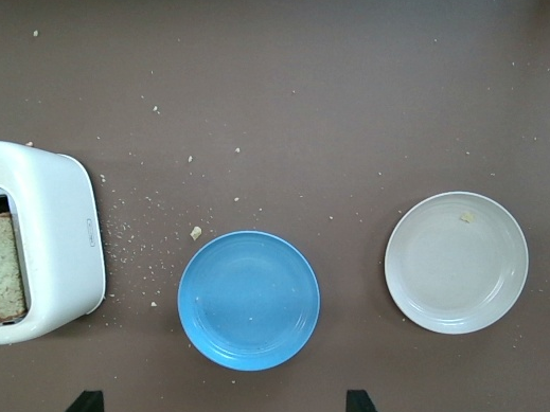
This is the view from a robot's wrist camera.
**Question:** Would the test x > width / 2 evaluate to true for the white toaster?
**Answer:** No

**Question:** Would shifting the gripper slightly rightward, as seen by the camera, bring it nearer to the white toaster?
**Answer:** No

